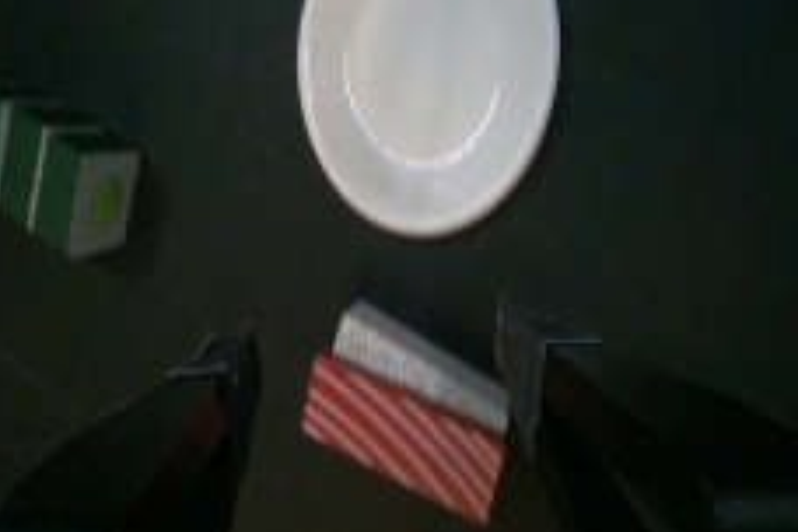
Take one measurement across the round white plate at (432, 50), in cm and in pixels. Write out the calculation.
Real span ≈ 9.4 cm
Edge pixels: (299, 52), (558, 52)
Apparent span = 558 − 299 = 259 px
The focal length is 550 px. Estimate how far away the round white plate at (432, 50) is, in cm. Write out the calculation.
Depth = focal length × real span ÷ apparent span = 550 × 9.4 ÷ 259 = 20.0 cm
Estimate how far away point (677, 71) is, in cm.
17.9
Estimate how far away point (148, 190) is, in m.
0.252
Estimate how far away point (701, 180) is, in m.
0.180
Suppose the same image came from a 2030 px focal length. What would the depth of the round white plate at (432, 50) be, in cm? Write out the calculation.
Depth = focal length × real span ÷ apparent span = 2030 × 9.4 ÷ 259 = 73.7 cm
